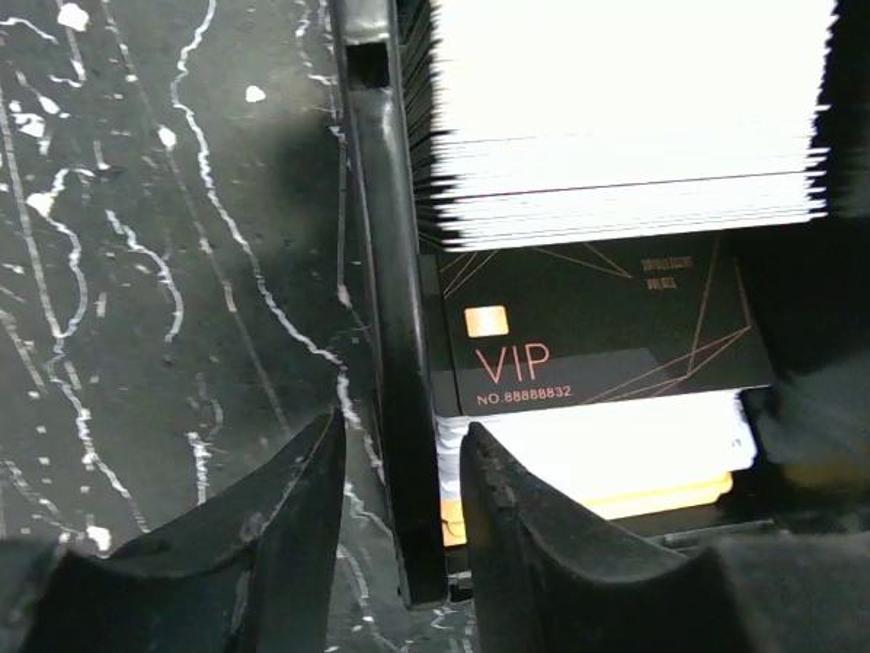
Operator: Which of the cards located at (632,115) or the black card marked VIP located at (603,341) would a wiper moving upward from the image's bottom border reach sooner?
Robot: the black card marked VIP
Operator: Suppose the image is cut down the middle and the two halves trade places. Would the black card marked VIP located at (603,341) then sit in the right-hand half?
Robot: no
